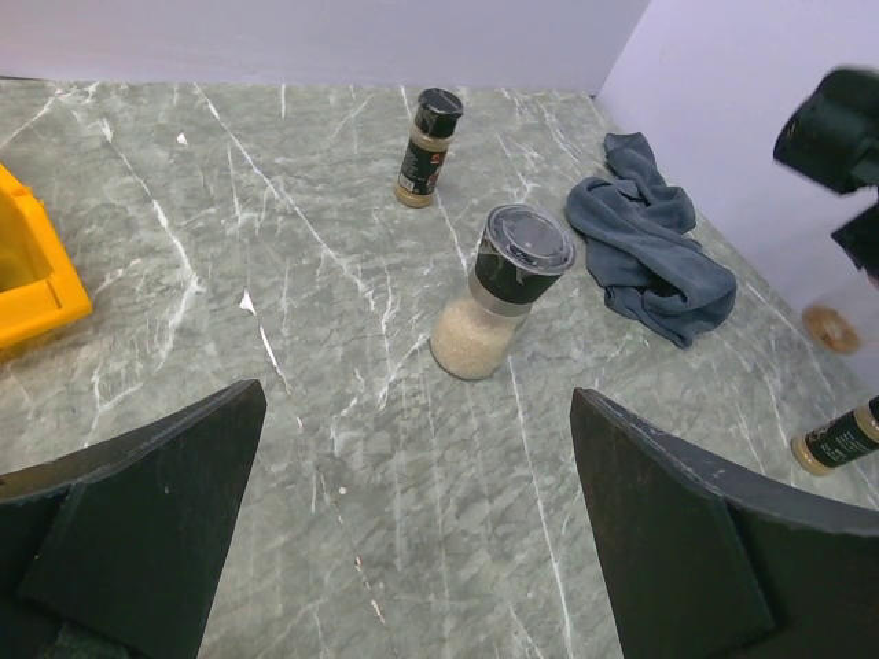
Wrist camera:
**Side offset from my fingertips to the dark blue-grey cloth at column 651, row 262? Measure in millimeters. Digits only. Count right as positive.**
206

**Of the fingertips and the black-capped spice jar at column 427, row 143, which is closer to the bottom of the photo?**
The fingertips

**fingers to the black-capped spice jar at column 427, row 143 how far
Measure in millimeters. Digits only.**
374

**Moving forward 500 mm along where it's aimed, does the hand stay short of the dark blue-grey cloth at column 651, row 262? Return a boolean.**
False

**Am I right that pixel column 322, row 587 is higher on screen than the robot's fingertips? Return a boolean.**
False

